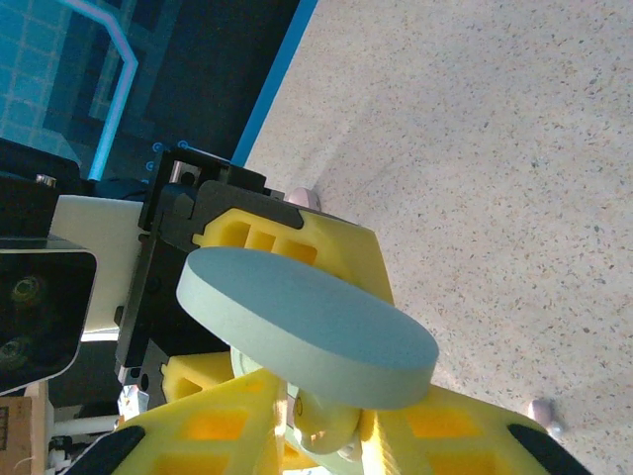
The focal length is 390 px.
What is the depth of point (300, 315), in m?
0.070
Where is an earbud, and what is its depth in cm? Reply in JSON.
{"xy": [326, 423], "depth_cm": 8.1}
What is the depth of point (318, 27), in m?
0.598
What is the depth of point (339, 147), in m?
0.511
